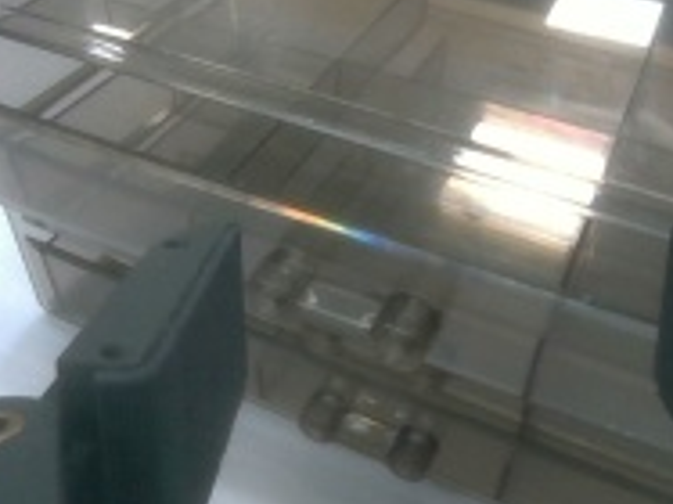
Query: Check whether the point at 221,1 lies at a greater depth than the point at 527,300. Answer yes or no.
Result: Yes.
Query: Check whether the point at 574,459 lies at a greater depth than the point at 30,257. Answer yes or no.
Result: No.
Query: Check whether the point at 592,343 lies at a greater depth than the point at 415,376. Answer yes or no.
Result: No.
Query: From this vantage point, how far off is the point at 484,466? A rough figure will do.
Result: 20 cm.
